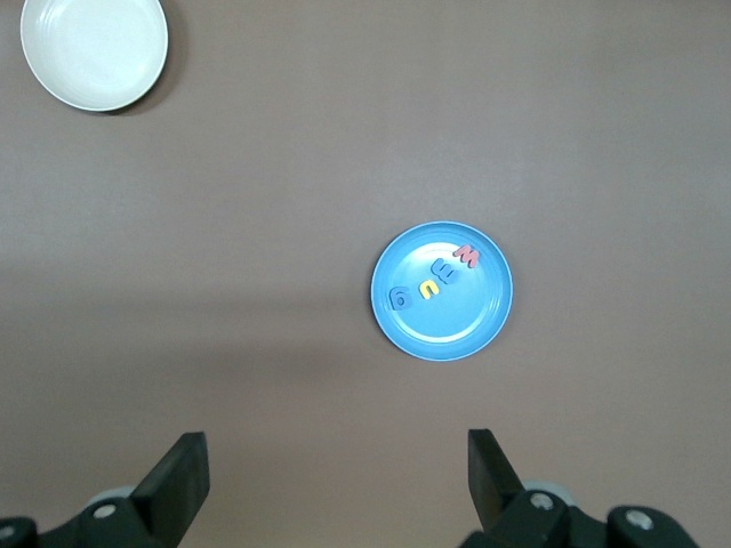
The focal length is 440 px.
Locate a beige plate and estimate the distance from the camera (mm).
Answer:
[93,50], 612 mm

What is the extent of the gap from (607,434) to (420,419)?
27.8 cm

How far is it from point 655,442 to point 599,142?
0.45 m

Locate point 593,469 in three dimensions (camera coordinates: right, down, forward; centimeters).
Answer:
(33.7, 29.1, 65.6)

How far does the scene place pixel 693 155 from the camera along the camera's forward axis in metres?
0.61

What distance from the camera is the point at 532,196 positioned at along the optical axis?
24.57 inches

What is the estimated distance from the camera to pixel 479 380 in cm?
64.7

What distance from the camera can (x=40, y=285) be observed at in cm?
64.3

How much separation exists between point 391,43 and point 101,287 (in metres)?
0.54

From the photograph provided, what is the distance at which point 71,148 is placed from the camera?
24.66 inches

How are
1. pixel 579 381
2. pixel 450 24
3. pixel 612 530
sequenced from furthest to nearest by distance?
1. pixel 579 381
2. pixel 450 24
3. pixel 612 530

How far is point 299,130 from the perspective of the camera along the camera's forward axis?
24.44 inches

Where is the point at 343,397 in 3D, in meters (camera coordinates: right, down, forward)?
(-0.037, 0.180, 0.652)

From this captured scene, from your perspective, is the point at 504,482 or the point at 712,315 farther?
the point at 712,315

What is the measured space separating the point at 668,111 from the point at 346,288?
1.690 feet

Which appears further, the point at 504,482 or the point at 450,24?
the point at 450,24

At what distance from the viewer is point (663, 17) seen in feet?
1.97

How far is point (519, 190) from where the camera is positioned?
624mm

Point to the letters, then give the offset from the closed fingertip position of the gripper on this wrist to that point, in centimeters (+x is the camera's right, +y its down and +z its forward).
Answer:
[431, 287], offset (10.0, -4.4, 46.6)
